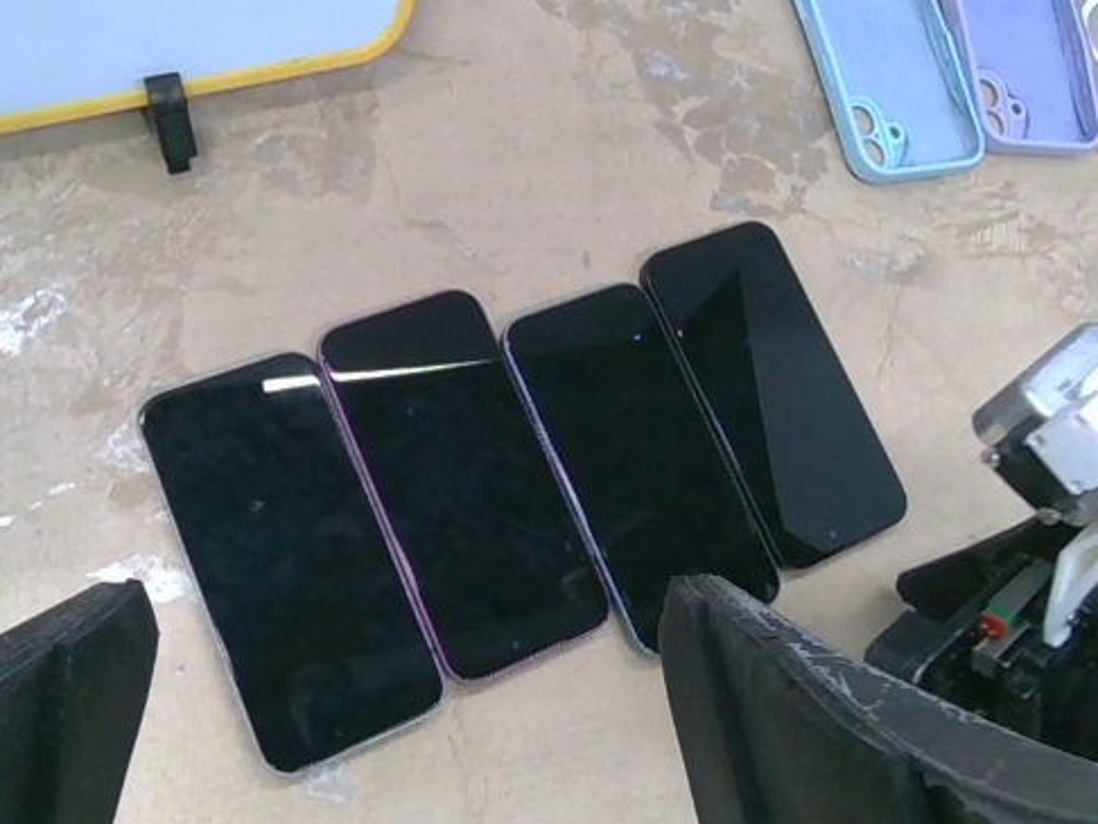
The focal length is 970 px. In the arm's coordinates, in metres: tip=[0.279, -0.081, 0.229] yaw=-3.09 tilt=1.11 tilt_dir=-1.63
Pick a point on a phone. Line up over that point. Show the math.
Phone: at (297, 576)
Where the gripper would land: (311, 654)
Error right in the picture ≈ -0.007 m
Error up in the picture ≈ 0.027 m
Picture right, in the arm's axes = (cos(yaw), sin(yaw)) = (cos(-3.09), sin(-3.09)) = (-0.999, -0.052)
Picture up, in the arm's axes = (-sin(yaw), cos(yaw)) = (0.052, -0.999)
Move = error right · picture right + error up · picture up = -0.007 · (-0.999, -0.052) + 0.027 · (0.052, -0.999) = (0.008, -0.027) m
New position = tip + move = (0.279, -0.081) + (0.008, -0.027) = (0.287, -0.108) m
Distance to move = √(0.008² + (-0.027)²) = 0.028 m
Lined up already (within 0.02 m)? 0.028 ≥ 0.02, so no
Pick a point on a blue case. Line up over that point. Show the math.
Blue case: at (895, 86)
Where the gripper would land: (311, 654)
Error right in the picture ≈ 0.271 m
Error up in the picture ≈ 0.273 m
Picture right, in the arm's axes = (cos(yaw), sin(yaw)) = (cos(-3.09), sin(-3.09)) = (-0.999, -0.052)
Picture up, in the arm's axes = (-sin(yaw), cos(yaw)) = (0.052, -0.999)
Move = error right · picture right + error up · picture up = 0.271 · (-0.999, -0.052) + 0.273 · (0.052, -0.999) = (-0.257, -0.287) m
New position = tip + move = (0.279, -0.081) + (-0.257, -0.287) = (0.022, -0.368) m
Distance to move = √((-0.257)² + (-0.287)²) = 0.385 m
Lined up already (within 0.02 m)? 0.385 ≥ 0.02, so no
